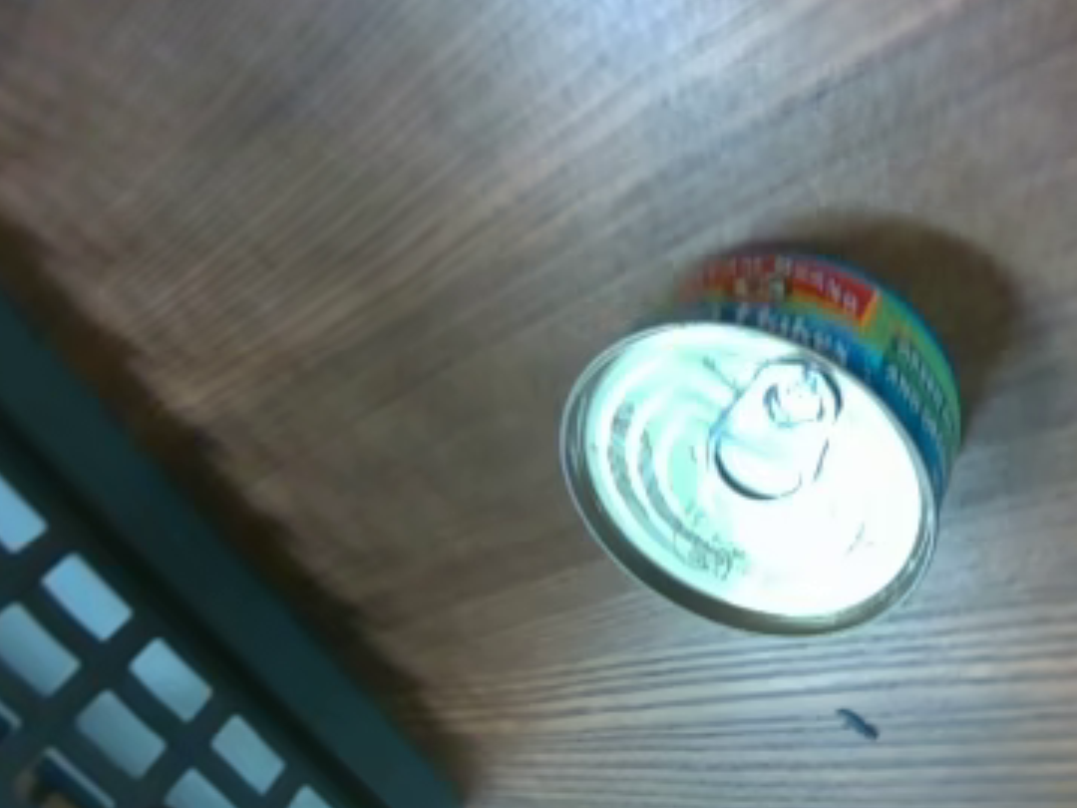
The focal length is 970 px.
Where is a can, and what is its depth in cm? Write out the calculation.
Pixel: (764, 414)
Opposite edges: (649, 320), (913, 585)
Span in pixels = sqrt((913 - 649)**2 + (585 - 320)**2) = 374 px
Physical span ~ 7.0 cm
Depth = focal length * physical span / span in pixels = 970 * 7.0 / 374 = 18.2 cm
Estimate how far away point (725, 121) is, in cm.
17.6
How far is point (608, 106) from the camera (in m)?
0.183
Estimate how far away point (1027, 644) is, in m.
0.224
